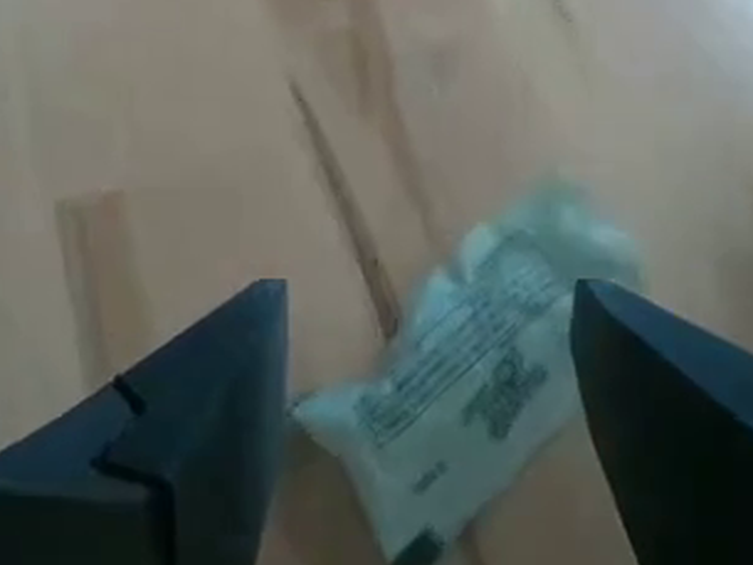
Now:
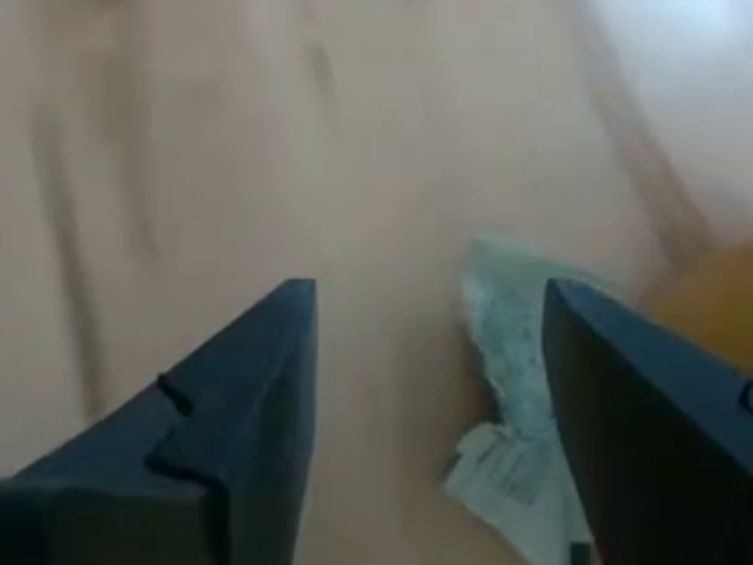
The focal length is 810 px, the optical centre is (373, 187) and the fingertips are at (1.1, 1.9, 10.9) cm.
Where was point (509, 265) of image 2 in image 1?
out of view
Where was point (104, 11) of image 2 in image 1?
out of view
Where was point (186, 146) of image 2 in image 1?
[441, 104]
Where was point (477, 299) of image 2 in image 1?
out of view
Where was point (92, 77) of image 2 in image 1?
[334, 53]
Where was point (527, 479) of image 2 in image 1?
out of view
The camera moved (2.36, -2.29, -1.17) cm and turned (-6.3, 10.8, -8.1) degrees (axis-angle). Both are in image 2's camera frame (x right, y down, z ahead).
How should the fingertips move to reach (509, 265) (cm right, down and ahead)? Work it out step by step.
Match in image 1: out of view, so can't triangulate
Depth by eye ~ 15.3 cm
Right of the camera = (x - centre x) * depth / focal length = (509 - 373) * 15.3 / 810 = 2.6 cm
Down from the camera = (y - centre y) * depth / focal length = (265 - 187) * 15.3 / 810 = 1.5 cm
From the fingertips = (right, down, depth) - fingertips = (2.6, 1.5, 15.3) - (1.1, 1.9, 10.9) = (1.5, -0.4, 4.4) cm
Would the fingertips close on that exact spot? no
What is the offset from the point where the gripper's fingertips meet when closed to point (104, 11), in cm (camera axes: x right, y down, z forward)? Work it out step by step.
Match in image 1: out of view, so can't triangulate
Depth by eye ~ 16.0 cm
Right of the camera = (x - centre x) * depth / focal length = (104 - 373) * 16.0 / 810 = -5.3 cm
Down from the camera = (y - centre y) * depth / focal length = (11 - 187) * 16.0 / 810 = -3.5 cm
From the fingertips = (right, down, depth) - fingertips = (-5.3, -3.5, 16.0) - (1.1, 1.9, 10.9) = (-6.4, -5.4, 5.1) cm
Would the fingertips close on that exact spot? no
